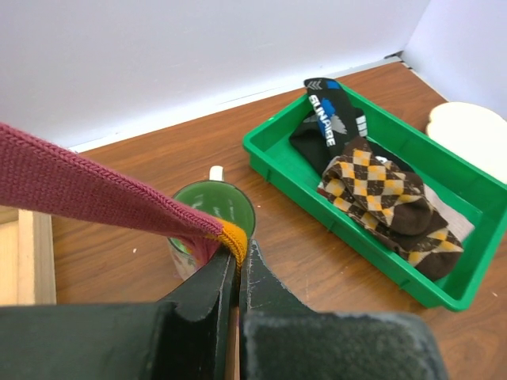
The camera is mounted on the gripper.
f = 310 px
Which way would a fan aimed from the checkered sock at (x=391, y=198) at the cup push the air, left or right as seen by the camera? Answer in JSON.

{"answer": "left"}

If I'm facing the camera, should I look to my right or left of the checkered sock at (x=391, y=198) to find the cup? Answer in JSON.

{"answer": "right"}

